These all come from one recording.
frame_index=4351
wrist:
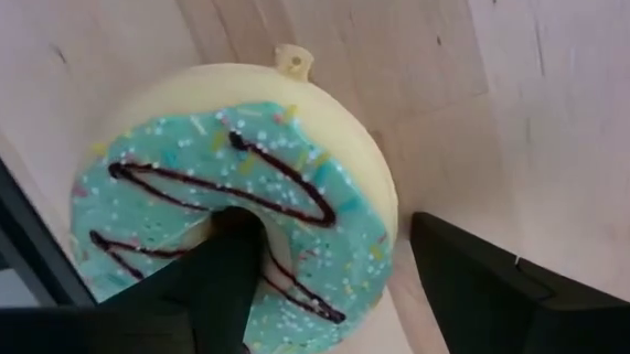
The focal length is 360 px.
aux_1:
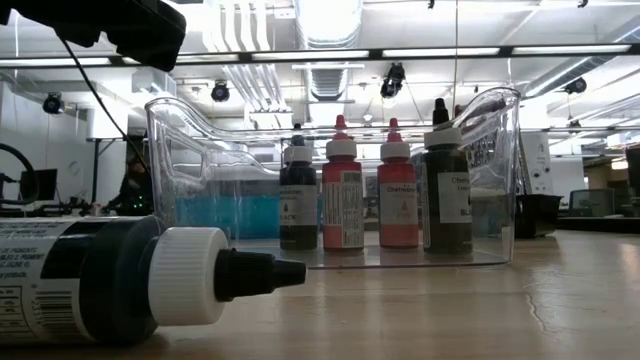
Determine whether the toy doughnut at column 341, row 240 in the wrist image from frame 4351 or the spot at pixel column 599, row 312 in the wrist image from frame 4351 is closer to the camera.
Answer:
I'd say the spot at pixel column 599, row 312 in the wrist image from frame 4351.
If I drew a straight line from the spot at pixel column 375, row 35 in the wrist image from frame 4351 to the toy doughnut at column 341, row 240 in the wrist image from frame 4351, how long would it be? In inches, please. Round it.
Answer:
Best guess: 2 inches.
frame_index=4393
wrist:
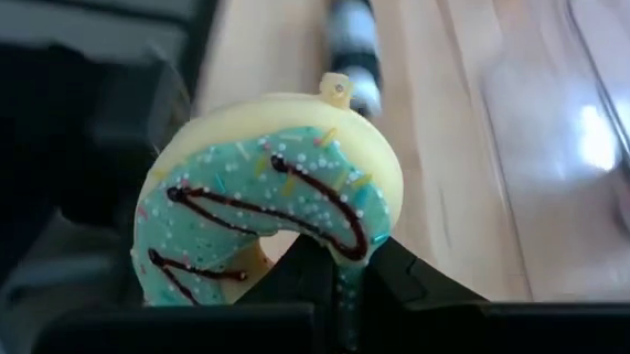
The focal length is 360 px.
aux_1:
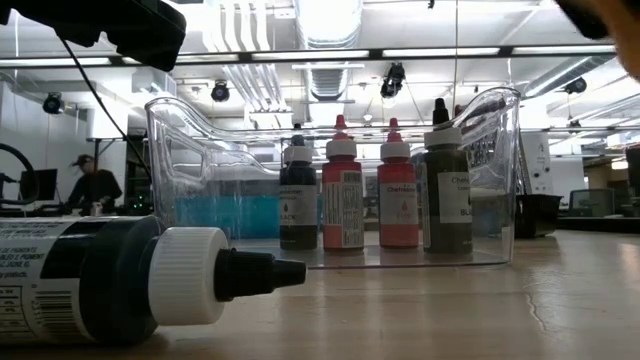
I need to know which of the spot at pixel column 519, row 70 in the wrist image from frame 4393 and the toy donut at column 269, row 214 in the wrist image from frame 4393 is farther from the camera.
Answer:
The more distant is the spot at pixel column 519, row 70 in the wrist image from frame 4393.
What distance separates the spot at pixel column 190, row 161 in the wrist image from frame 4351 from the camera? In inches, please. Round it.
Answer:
3 inches.
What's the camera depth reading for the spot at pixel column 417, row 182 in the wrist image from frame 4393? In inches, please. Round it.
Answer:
Approximately 8 inches.
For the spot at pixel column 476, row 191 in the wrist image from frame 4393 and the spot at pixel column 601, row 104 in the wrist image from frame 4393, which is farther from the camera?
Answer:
Probably the spot at pixel column 601, row 104 in the wrist image from frame 4393.
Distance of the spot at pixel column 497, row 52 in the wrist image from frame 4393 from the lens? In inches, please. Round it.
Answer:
Somewhere near 11 inches.
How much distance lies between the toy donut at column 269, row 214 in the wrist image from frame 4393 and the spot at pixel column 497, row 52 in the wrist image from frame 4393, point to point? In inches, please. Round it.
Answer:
It's about 11 inches.
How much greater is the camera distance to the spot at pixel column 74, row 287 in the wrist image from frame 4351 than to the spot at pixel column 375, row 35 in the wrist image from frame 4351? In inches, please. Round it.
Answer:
Looks like 1 inch.
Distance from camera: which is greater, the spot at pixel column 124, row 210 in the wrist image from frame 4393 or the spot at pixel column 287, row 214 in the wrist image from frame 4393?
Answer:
That would be the spot at pixel column 124, row 210 in the wrist image from frame 4393.
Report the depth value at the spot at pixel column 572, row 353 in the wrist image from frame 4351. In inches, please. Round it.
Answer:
2 inches from the camera.
